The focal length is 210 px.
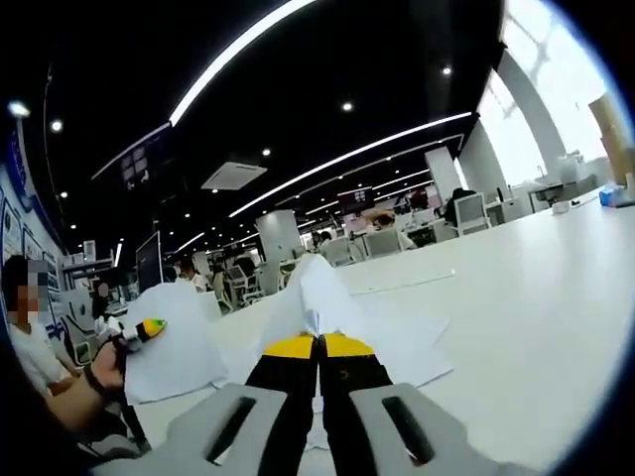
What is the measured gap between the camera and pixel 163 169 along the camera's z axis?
66.8 centimetres

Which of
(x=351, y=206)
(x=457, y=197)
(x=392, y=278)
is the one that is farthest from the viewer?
(x=351, y=206)

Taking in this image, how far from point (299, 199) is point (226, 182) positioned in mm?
2276

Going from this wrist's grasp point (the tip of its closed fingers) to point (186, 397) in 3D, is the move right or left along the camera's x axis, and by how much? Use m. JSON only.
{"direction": "left", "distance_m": 0.201}

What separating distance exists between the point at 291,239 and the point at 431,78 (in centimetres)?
470.8

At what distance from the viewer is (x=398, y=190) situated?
5665 millimetres

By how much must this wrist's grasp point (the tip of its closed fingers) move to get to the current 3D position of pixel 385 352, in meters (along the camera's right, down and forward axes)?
(0.075, 0.088, 0.104)

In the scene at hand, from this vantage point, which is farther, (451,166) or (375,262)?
(451,166)

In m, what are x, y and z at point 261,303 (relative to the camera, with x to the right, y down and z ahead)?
(-0.228, 0.253, 0.796)

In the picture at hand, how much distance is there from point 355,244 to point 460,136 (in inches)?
175.30

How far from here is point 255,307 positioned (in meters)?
0.743

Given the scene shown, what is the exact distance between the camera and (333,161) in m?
4.323

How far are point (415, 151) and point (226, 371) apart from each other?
19.823 feet

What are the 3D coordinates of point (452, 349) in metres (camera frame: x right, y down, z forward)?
(0.153, 0.123, 0.177)

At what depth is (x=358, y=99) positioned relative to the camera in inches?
104.51

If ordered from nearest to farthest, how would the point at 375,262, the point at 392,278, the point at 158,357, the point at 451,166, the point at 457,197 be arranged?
the point at 158,357, the point at 392,278, the point at 375,262, the point at 457,197, the point at 451,166

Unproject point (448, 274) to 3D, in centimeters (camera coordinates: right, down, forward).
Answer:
(32.6, 8.2, 44.5)

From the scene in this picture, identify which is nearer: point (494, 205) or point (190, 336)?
point (190, 336)

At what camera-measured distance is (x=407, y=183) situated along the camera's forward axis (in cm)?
558.0

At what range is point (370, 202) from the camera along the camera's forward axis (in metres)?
3.254

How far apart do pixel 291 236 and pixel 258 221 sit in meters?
0.944

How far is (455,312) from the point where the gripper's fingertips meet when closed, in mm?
243

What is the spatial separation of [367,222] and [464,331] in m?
2.510

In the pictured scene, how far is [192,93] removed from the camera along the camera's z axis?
130.0cm

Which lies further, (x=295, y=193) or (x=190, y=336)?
(x=295, y=193)

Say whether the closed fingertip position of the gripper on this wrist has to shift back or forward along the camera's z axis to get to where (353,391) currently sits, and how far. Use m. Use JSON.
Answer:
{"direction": "back", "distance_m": 0.063}

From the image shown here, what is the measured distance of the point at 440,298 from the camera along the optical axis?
1.085ft
